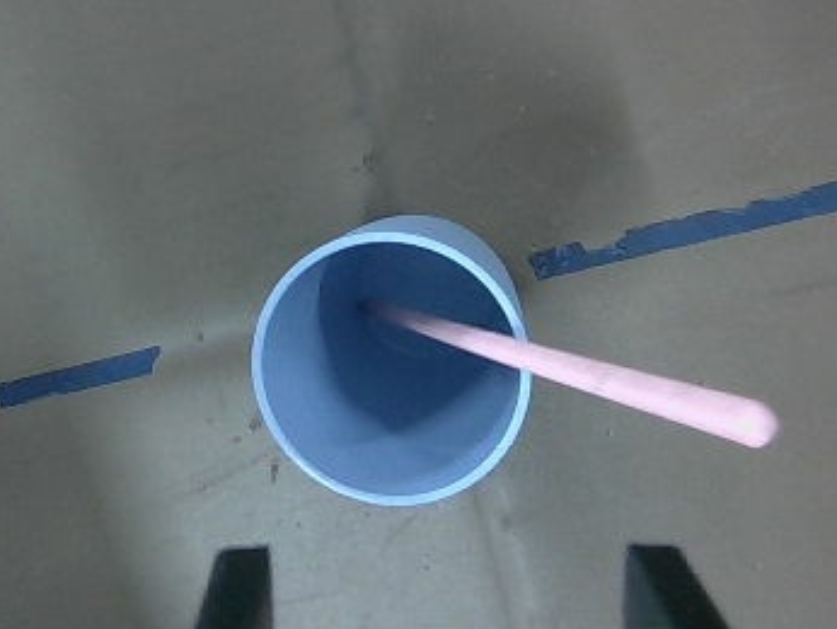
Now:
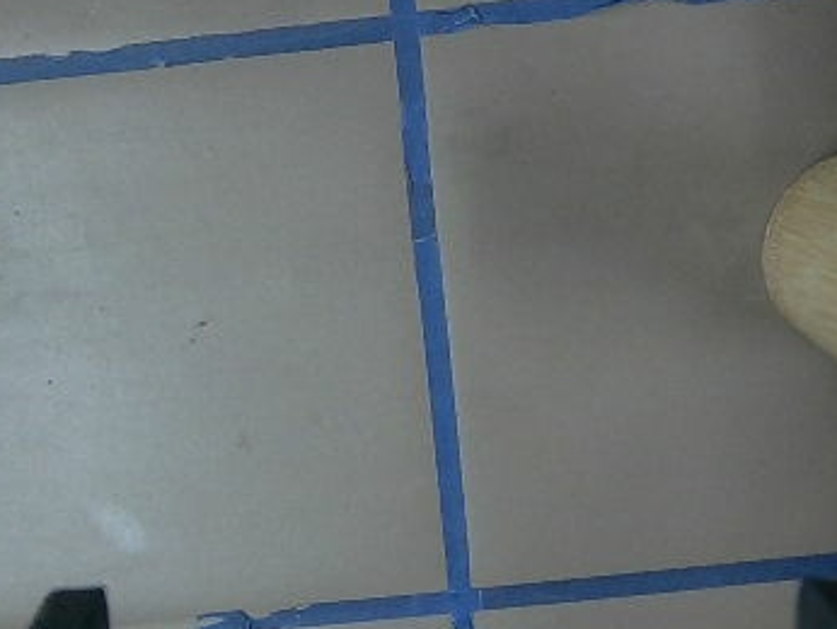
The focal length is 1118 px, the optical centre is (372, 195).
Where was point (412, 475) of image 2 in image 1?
out of view
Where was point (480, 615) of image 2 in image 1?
out of view
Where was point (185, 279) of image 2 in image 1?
out of view
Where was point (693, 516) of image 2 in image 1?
out of view
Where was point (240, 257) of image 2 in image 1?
out of view
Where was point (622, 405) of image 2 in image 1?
out of view
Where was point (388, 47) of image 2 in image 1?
out of view
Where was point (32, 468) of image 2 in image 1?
out of view
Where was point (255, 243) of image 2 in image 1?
out of view
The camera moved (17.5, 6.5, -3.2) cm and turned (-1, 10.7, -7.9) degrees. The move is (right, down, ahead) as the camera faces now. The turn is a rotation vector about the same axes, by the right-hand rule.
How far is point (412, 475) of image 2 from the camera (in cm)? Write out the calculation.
Same point in image 1: out of view, so can't triangulate
Estimated depth ≈ 46.1 cm
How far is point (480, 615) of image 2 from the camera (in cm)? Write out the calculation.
Same point in image 1: out of view, so can't triangulate
Estimated depth ≈ 46.9 cm
